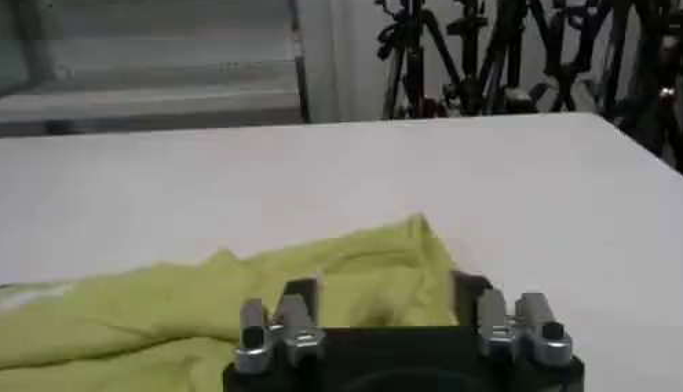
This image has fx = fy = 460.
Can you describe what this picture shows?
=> A gripper is positioned over crumpled fabric on a table, with several black tripods standing in the background.
Does pixel (629,2) or pixel (234,147) sit farther from the camera?
=> pixel (629,2)
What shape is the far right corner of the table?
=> An angled corner, slightly rounded
What's the distance to the shirt located at (137,315) from the camera position? Give it in centimetres. Leave out the unit.
=> 29.2
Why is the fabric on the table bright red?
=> The fabric isn't red; it is yellow-green.
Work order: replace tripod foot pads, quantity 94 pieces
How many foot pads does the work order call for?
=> The work order calls for 94 pieces.
